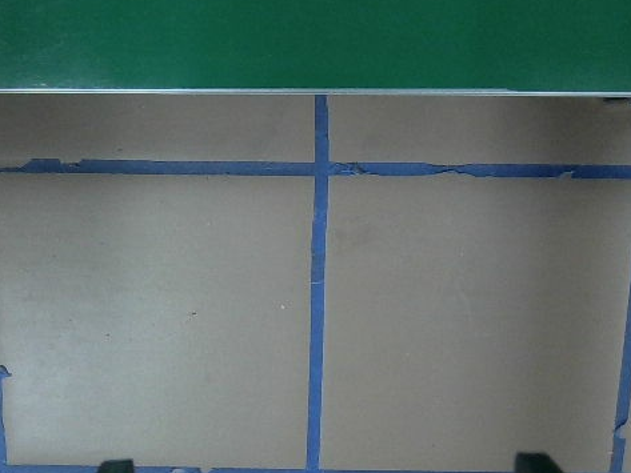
Depth reading at the surface at (244, 392)?
[1] 0.188 m [2] 0.299 m [3] 0.476 m
3
Which of these is closer to the viewer: the surface at (36, 364) or the surface at (116, 25)?
[1] the surface at (116, 25) [2] the surface at (36, 364)
1
Say the depth of the surface at (467, 291).
[1] 0.278 m [2] 0.474 m [3] 0.810 m
2
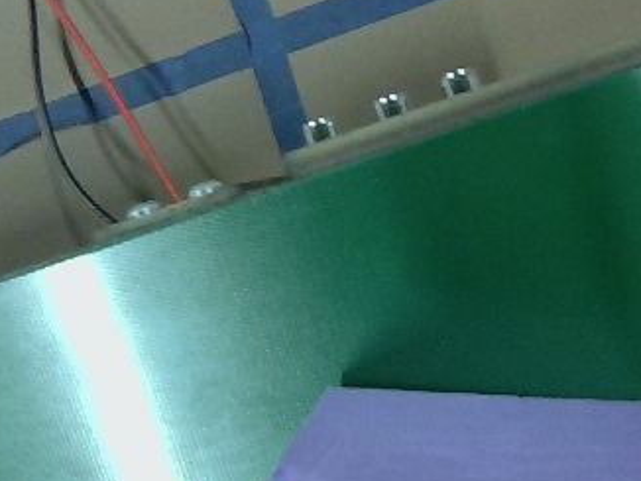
Depth reading at the surface at (590, 350)?
[1] 0.162 m [2] 0.076 m [3] 0.349 m
1
Which of these is closer to the viewer: the surface at (360, 34) or the surface at (435, 134)?
[1] the surface at (360, 34) [2] the surface at (435, 134)
2
Say the depth of the surface at (215, 42).
[1] 0.030 m [2] 0.122 m [3] 0.060 m [4] 0.246 m
4
